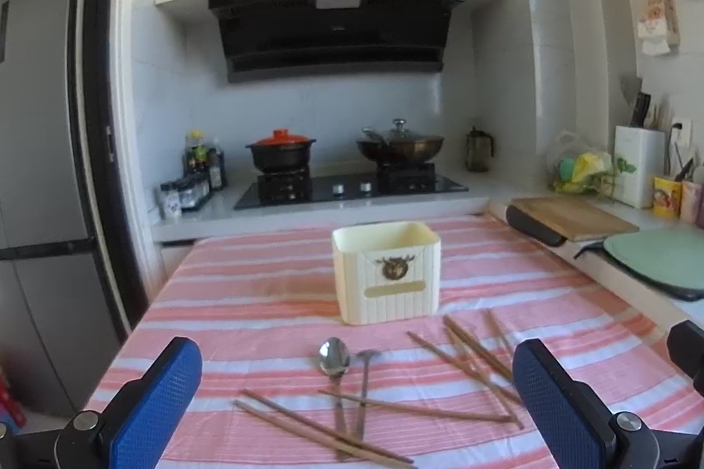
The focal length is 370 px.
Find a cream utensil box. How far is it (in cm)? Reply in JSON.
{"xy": [386, 264], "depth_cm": 54.9}
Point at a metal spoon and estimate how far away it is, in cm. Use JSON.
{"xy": [336, 357], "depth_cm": 48.3}
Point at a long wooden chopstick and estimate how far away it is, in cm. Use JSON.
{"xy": [346, 438], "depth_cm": 35.8}
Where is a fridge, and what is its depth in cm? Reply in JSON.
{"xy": [44, 297], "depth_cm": 94.9}
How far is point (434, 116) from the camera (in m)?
1.57
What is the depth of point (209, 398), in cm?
41.9
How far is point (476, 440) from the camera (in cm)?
33.8
